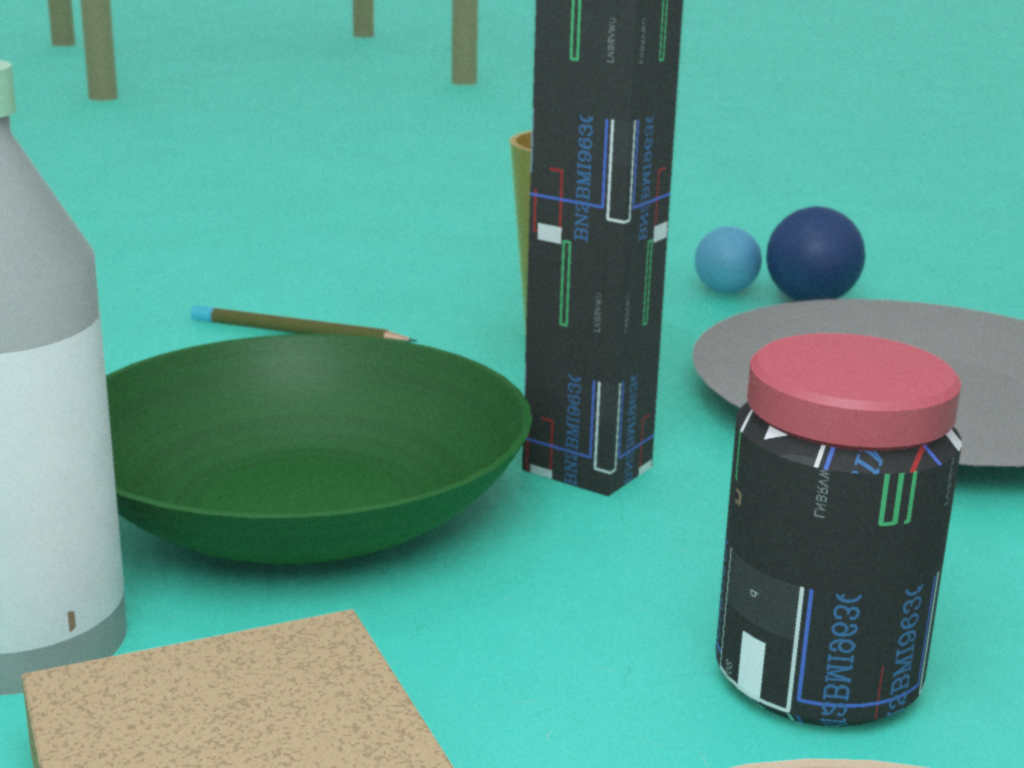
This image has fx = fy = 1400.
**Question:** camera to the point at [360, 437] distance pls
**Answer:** about 0.601 meters

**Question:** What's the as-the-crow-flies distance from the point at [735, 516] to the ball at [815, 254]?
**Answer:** about 0.392 meters

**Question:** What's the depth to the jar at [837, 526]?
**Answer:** about 0.398 meters

